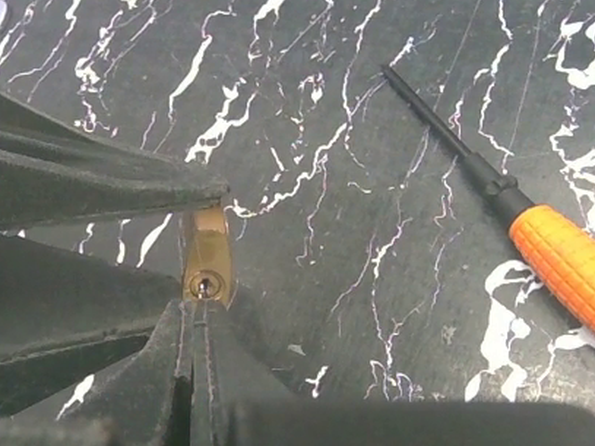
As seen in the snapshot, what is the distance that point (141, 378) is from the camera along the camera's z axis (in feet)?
0.304

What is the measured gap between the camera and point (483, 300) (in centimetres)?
29.7

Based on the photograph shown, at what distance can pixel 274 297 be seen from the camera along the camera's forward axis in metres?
0.329

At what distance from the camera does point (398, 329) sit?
303 millimetres

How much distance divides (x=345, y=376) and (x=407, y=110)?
144mm

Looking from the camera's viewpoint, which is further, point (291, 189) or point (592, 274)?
point (291, 189)

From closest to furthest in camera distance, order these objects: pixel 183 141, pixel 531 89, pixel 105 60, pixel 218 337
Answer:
pixel 218 337, pixel 531 89, pixel 183 141, pixel 105 60

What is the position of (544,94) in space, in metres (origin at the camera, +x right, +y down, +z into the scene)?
(0.118, -0.062, 0.329)

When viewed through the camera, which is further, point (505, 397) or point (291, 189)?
point (291, 189)

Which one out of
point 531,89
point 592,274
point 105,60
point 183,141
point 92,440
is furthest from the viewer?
point 105,60

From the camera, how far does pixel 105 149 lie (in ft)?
0.571

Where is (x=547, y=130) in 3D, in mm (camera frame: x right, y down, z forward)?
(116, -44, 320)

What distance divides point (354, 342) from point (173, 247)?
0.395 ft

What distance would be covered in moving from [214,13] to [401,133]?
168mm

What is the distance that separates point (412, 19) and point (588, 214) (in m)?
0.147

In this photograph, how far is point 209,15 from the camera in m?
0.429

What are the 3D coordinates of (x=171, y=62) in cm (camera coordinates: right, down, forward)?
(-8.6, -10.9, 42.3)

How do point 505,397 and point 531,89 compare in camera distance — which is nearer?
point 505,397

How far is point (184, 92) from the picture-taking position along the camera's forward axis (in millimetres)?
407

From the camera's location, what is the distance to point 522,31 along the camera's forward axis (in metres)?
0.347

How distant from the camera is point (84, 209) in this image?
148 millimetres

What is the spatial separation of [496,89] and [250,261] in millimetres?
152

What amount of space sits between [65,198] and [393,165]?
222 millimetres
